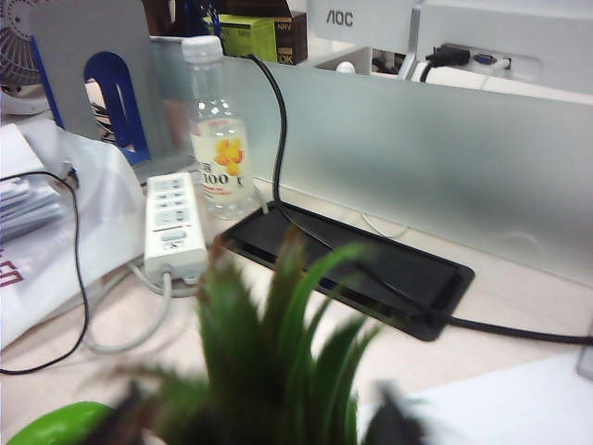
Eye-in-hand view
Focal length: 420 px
The camera depth at the black tablet at (372, 265) is 430mm.
Measured against the claw, the black tablet at (372, 265) lies right.
